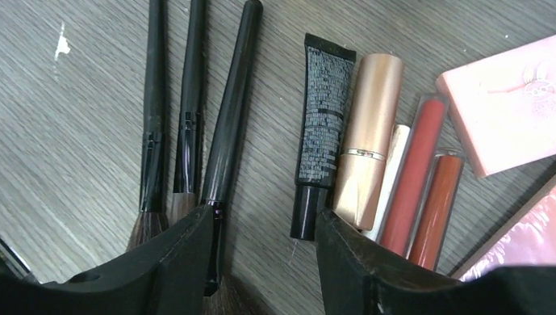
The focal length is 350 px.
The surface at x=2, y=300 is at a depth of three centimetres.
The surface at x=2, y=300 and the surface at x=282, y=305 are fourteen centimetres apart.
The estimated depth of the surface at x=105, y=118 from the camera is nineteen centimetres.
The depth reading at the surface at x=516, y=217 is fifteen centimetres.
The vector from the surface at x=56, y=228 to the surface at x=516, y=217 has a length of twenty-two centimetres.
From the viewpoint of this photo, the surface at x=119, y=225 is eighteen centimetres away.
